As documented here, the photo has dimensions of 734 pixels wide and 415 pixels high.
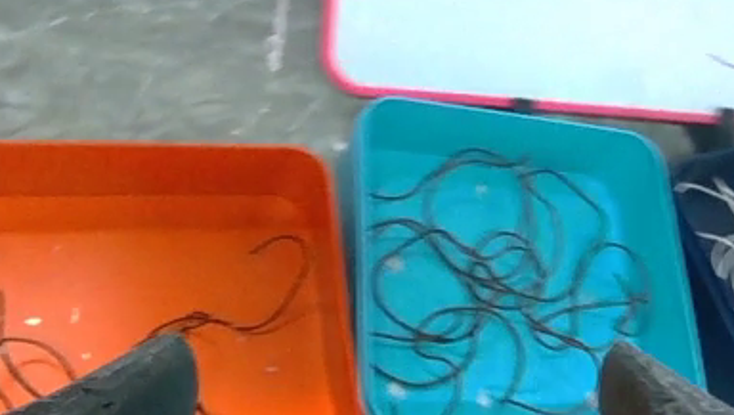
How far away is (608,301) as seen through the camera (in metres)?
0.488

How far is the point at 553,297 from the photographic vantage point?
0.479 metres

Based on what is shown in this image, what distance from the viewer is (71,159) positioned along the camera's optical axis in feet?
1.318

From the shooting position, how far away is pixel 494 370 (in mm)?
451

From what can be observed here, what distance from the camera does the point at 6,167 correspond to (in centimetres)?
40.0

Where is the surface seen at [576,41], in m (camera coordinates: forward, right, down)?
(0.506, 0.130, -0.102)

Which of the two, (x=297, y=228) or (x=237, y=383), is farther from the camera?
(x=297, y=228)

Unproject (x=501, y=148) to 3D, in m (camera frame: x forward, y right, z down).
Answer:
(0.493, 0.082, -0.035)

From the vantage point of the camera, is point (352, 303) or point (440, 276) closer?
point (352, 303)

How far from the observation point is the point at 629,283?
0.491m

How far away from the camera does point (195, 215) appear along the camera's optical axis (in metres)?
0.449

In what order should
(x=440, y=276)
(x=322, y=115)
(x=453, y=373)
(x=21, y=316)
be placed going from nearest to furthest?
(x=21, y=316)
(x=453, y=373)
(x=440, y=276)
(x=322, y=115)

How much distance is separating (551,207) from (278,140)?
0.172 m

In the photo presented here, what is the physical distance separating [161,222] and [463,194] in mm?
176

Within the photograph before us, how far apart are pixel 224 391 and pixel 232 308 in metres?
0.043

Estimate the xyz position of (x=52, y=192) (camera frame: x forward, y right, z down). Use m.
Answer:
(0.429, -0.157, -0.007)

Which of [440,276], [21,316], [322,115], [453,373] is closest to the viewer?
[21,316]

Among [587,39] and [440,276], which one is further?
[587,39]

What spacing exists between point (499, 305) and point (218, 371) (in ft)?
0.524

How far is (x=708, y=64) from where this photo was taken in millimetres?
528

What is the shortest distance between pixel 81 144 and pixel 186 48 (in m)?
0.128

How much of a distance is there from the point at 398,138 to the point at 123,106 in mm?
154

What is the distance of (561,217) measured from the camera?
50.7 cm
